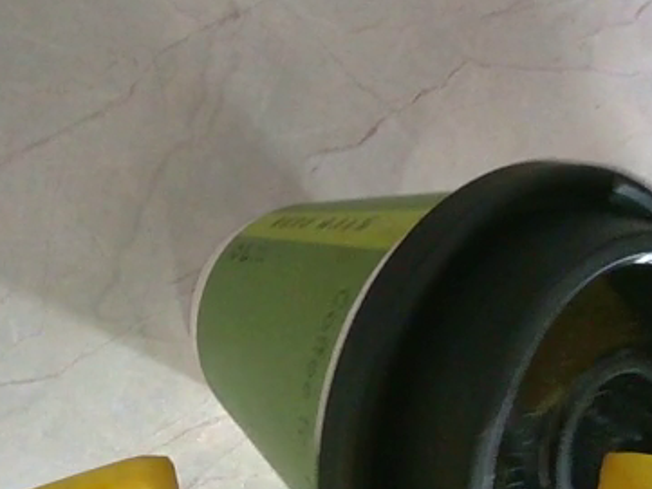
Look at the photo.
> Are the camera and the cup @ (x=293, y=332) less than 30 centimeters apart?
yes
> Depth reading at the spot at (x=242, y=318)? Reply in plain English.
The image puts the spot at (x=242, y=318) at a depth of 15.5 centimeters.
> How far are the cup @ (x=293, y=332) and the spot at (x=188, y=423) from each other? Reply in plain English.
A straight line from the cup @ (x=293, y=332) to the spot at (x=188, y=423) would be 8.8 centimeters long.
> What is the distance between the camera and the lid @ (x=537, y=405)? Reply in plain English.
The depth of the lid @ (x=537, y=405) is 9.6 centimeters.
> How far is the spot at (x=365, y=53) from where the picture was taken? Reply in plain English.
Measured from the camera, the spot at (x=365, y=53) is 21.6 centimeters away.
